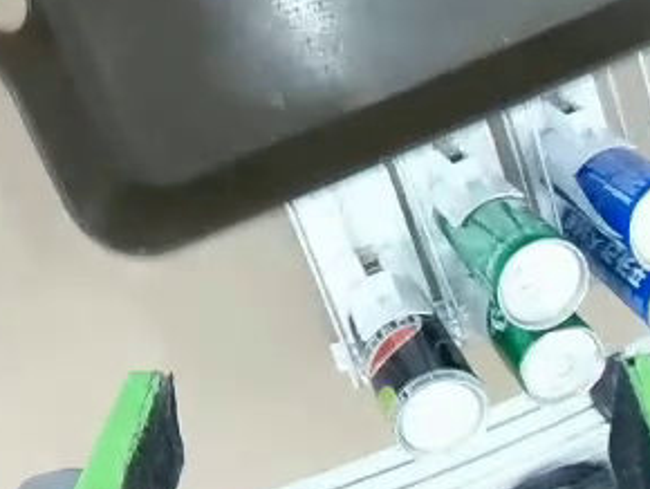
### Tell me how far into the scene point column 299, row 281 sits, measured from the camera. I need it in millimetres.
550 millimetres

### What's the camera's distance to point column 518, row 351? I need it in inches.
17.3 inches

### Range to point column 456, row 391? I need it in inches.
16.8 inches

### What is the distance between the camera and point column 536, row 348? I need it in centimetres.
42.9 centimetres

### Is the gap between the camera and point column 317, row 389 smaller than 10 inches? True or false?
false

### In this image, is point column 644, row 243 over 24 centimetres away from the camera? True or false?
true

